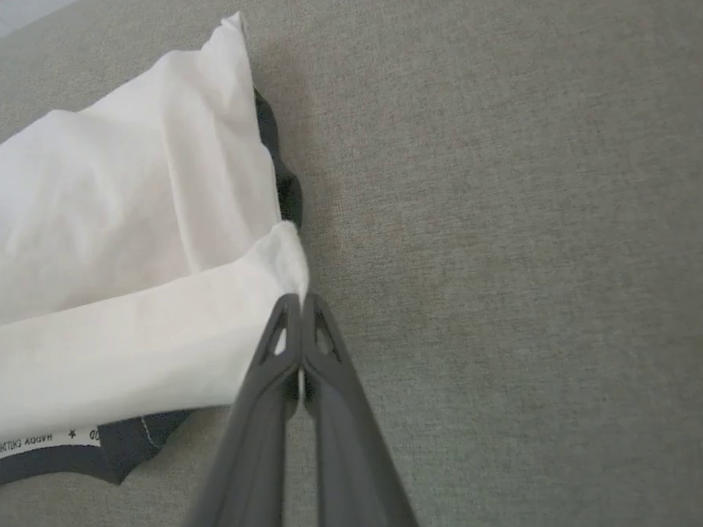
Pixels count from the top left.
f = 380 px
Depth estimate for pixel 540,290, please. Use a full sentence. Along the camera's viewing axis, pixel 540,290 is 0.148 m out.
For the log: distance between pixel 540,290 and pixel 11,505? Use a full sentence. distance from pixel 540,290 to pixel 11,505 is roughly 0.267 m
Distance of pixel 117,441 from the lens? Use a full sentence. From the viewpoint of this photo, pixel 117,441 is 0.144 m away.
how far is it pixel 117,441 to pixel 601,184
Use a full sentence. Pixel 601,184 lies at a distance from pixel 117,441 of about 0.217 m.
